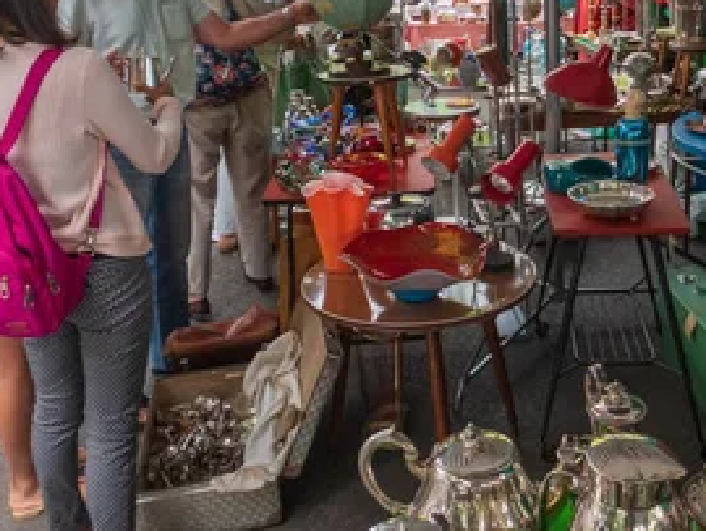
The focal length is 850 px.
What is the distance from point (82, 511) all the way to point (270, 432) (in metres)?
0.57

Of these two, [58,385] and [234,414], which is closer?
[58,385]

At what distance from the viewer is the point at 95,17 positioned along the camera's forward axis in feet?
9.71

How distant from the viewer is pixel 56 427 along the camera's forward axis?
2395 mm

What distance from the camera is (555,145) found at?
3258 millimetres

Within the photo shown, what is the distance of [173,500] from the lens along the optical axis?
8.88 ft

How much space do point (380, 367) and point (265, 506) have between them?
1037 millimetres

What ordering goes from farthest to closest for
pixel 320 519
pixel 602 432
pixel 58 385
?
pixel 320 519 > pixel 58 385 > pixel 602 432

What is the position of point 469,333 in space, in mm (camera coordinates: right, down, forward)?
(535, 299, 3906)

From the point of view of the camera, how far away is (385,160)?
11.0 ft

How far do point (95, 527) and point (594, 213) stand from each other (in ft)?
5.48

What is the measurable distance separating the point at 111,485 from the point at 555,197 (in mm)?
1593

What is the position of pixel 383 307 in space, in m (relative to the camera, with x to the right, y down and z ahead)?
(0.09, 0.10, 2.28)

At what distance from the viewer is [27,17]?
76.5 inches

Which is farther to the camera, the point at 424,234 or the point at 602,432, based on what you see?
the point at 424,234

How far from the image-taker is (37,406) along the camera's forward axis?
2.39 metres

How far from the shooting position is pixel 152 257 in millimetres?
3420

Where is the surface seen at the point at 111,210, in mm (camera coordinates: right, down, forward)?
(-577, -142, 2167)

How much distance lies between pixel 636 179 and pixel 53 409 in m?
1.95

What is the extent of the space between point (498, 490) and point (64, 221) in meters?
1.31

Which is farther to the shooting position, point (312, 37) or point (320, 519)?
point (312, 37)

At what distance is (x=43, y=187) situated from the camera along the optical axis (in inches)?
81.8

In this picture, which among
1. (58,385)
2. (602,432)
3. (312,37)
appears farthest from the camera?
(312,37)
